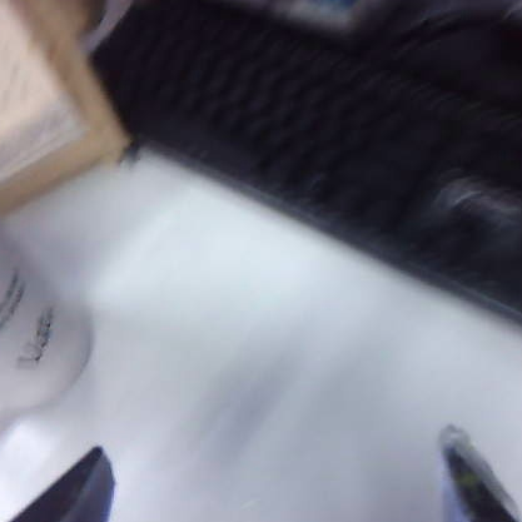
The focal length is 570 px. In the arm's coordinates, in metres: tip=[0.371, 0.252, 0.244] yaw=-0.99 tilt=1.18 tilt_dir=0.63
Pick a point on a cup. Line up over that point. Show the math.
Cup: pixel (4, 343)
Spot straight below the gripper: below the picture
Gap right in the picture ≈ -0.161 m
Gap up in the picture ≈ 0.086 m
Picture right, in the arm's axes = (cos(yaw), sin(yaw)) = (cos(-0.99), sin(-0.99)) = (0.549, -0.836)
Picture up, in the arm's axes = (-sin(yaw), cos(yaw)) = (0.836, 0.549)
Move = gap right × picture right + gap up × picture up = -0.161 × (0.549, -0.836) + 0.086 × (0.836, 0.549) = (-0.016, 0.182) m
Goal = tip + move = (0.371, 0.252) + (-0.016, 0.182) = (0.355, 0.434) m
Length of the move = √((-0.016)² + 0.182²) = 0.183 m
Lined up to begin with (within 0.02 m)? 0.183 ≥ 0.02, so no
